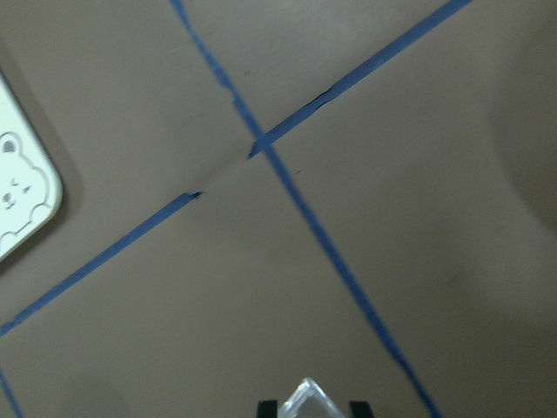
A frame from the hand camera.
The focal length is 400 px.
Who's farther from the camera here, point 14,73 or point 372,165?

point 14,73

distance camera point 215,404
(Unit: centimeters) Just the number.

36.1

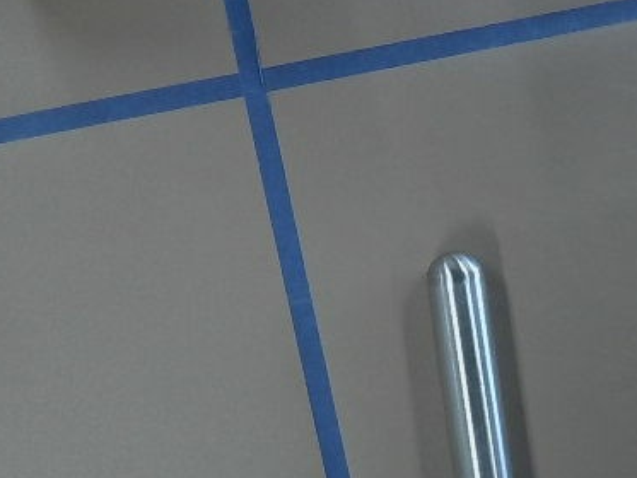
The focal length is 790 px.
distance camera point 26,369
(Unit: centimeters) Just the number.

33.5

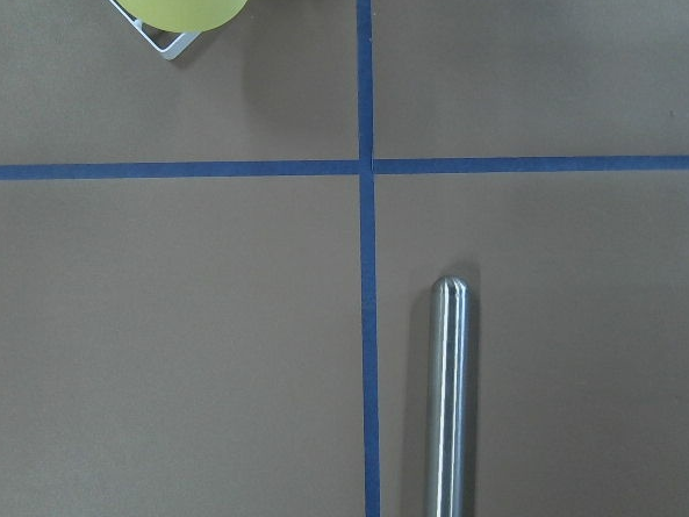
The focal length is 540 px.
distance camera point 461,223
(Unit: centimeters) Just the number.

35.7

